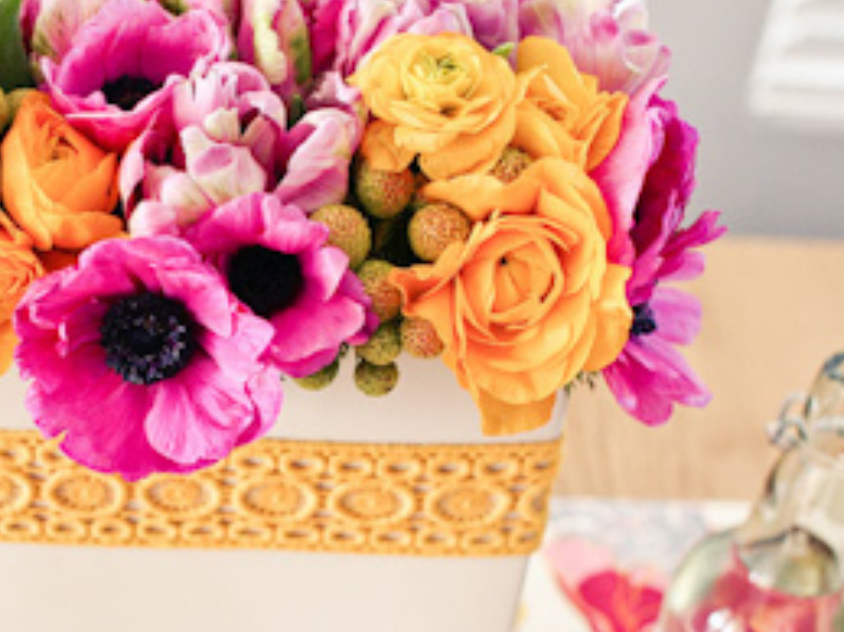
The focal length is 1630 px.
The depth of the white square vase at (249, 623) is 48.6 centimeters.
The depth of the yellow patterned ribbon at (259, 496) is 45.6 centimeters.
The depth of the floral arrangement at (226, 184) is 38.5 centimeters.
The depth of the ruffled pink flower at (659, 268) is 41.1 centimeters.
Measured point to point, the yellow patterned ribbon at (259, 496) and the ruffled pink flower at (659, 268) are 12.5 centimeters apart.
